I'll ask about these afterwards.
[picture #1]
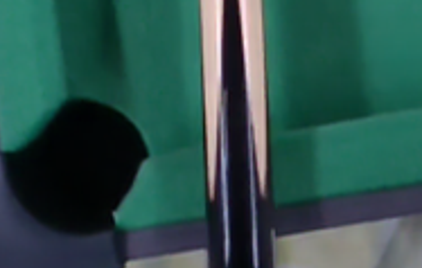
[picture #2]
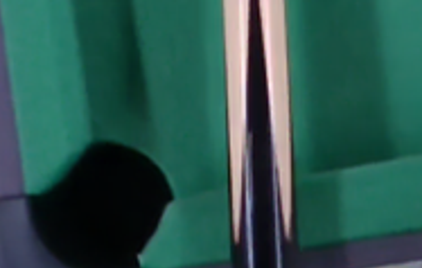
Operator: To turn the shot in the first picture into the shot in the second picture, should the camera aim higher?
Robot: yes
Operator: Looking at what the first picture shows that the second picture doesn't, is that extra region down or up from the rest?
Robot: down
